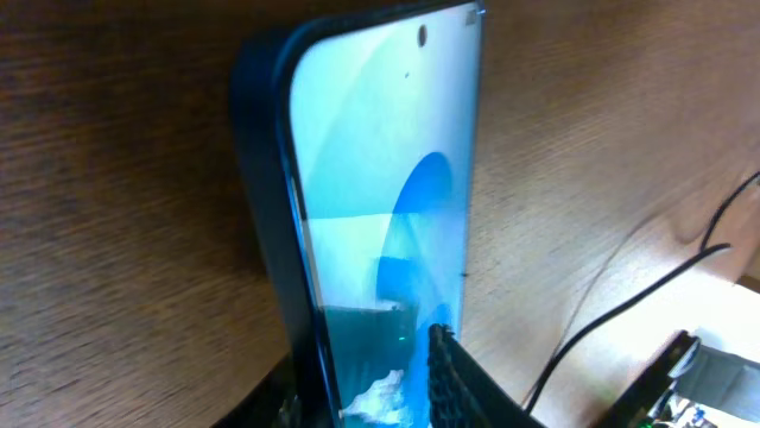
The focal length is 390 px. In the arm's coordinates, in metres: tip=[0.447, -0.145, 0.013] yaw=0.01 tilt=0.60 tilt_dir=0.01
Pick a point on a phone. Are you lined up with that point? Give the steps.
Phone: at (354, 87)
Going straight down, the gripper lands at: (369, 342)
Offset right in the image: about -0.001 m
Offset up in the image: about 0.062 m
Image right, in the arm's axes = (cos(yaw), sin(yaw)) = (cos(0.01), sin(0.01)) = (1.000, 0.010)
Image up, in the arm's axes = (-sin(yaw), cos(yaw)) = (-0.010, 1.000)
Move = offset right * image right + offset up * image up = -0.001 * (1.000, 0.010) + 0.062 * (-0.010, 1.000) = (-0.002, 0.062) m
New position = tip + move = (0.447, -0.145) + (-0.002, 0.062) = (0.445, -0.083) m
Length of the move = sqrt((-0.002)^2 + 0.062^2) = 0.062 m
Lined up (within 0.02 m)? 0.062 >= 0.02, so no
